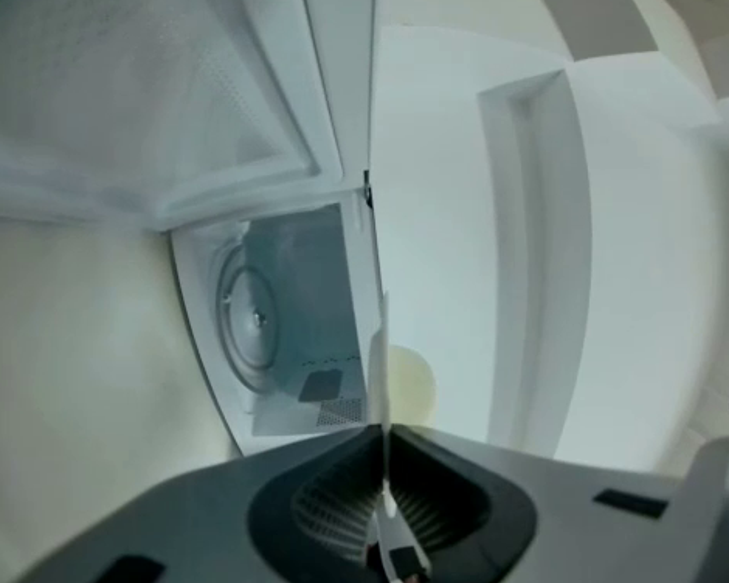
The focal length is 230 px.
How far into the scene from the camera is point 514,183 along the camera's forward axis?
1.619ft

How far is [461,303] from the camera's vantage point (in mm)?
545

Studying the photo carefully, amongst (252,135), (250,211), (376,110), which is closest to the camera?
(252,135)

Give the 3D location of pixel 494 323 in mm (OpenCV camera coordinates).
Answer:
(339, 81, 554)

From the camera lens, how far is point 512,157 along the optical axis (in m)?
0.482

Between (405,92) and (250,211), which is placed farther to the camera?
(405,92)

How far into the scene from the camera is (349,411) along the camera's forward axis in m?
0.299

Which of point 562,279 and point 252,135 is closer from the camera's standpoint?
point 252,135

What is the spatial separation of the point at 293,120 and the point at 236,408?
0.331 metres

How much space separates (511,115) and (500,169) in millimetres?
164

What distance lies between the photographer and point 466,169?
492 mm

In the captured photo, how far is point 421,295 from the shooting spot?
54.0 centimetres

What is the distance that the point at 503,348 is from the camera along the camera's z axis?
0.567 metres

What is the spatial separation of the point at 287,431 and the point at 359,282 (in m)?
0.220

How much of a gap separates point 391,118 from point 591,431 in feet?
3.374

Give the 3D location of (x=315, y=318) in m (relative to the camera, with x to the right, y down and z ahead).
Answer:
(-0.107, 0.058, 0.504)

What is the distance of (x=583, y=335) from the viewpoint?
39.1 cm
